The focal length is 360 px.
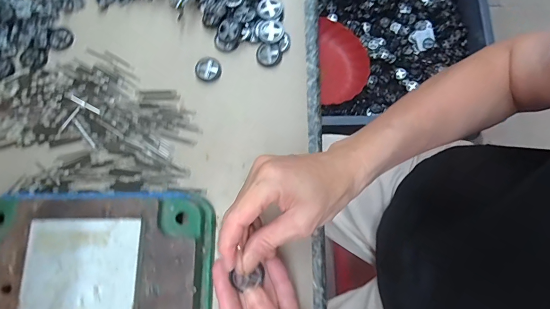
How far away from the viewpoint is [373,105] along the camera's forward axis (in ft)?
2.70

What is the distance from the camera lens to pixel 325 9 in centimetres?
90.6

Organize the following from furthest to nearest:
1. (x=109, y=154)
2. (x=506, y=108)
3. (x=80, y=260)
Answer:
(x=109, y=154), (x=506, y=108), (x=80, y=260)

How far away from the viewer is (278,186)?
0.25m

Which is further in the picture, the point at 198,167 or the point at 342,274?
the point at 342,274

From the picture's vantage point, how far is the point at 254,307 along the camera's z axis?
0.894 ft

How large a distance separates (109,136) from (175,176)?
0.08 metres

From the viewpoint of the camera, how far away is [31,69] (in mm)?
392

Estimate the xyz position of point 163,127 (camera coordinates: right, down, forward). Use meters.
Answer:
(-0.116, -0.028, 0.371)

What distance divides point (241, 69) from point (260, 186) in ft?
0.60

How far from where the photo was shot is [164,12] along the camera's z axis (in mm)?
409

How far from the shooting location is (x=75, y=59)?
1.305 feet

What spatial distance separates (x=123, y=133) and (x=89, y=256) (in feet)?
0.43

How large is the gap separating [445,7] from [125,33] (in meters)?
0.78

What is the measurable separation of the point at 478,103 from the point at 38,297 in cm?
40.4

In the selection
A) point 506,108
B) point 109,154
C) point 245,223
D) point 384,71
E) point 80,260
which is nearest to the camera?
point 245,223

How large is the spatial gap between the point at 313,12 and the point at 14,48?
1.102 feet

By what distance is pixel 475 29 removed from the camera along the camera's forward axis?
0.84 meters

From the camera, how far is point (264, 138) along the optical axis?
0.37 m

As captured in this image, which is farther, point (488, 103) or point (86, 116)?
point (86, 116)

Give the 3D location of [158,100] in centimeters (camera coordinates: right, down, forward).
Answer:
(-12.5, -5.8, 38.1)

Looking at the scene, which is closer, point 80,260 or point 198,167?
point 80,260

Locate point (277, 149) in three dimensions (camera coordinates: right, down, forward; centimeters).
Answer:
(0.2, -0.6, 36.8)
